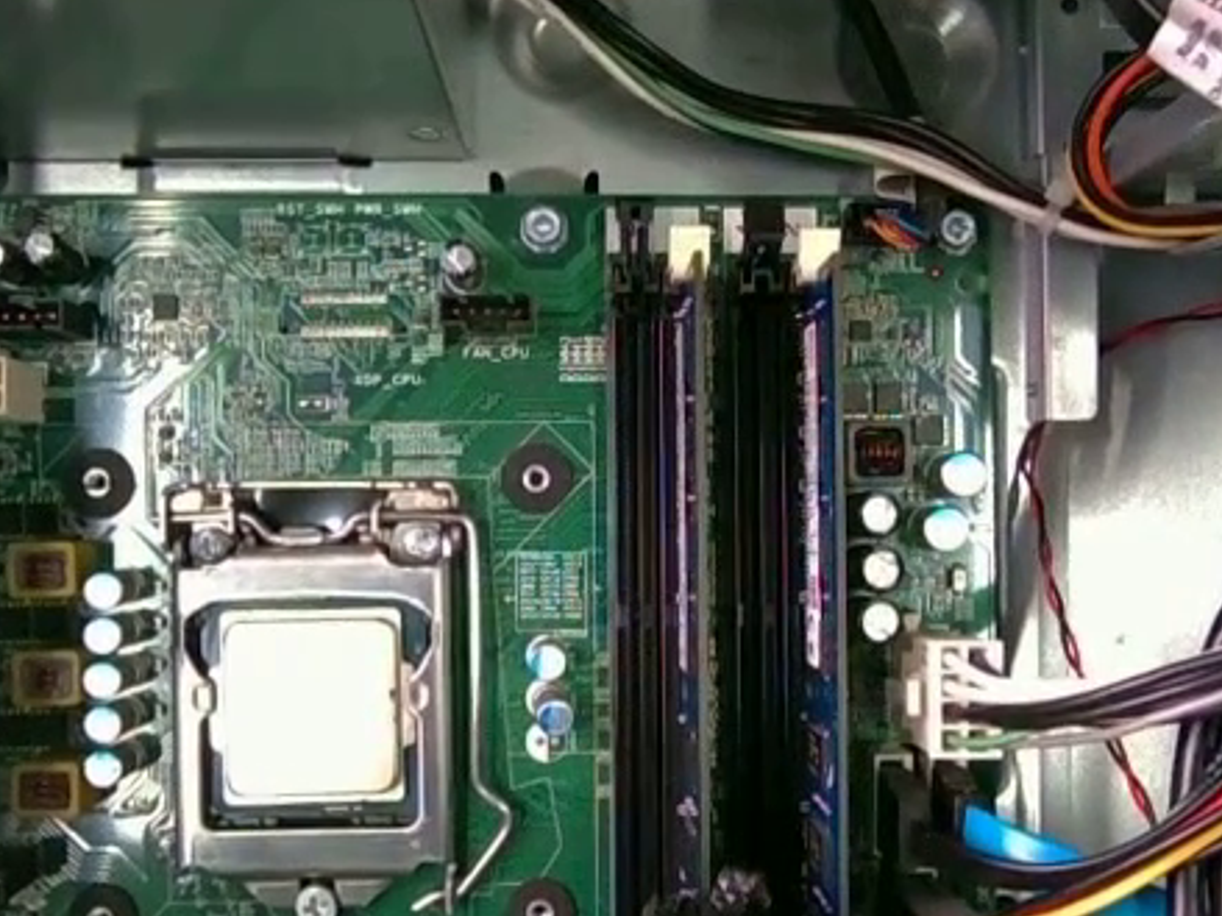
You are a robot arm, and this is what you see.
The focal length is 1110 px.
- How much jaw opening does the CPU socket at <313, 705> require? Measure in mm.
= 50
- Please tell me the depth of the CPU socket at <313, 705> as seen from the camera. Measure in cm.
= 18.4
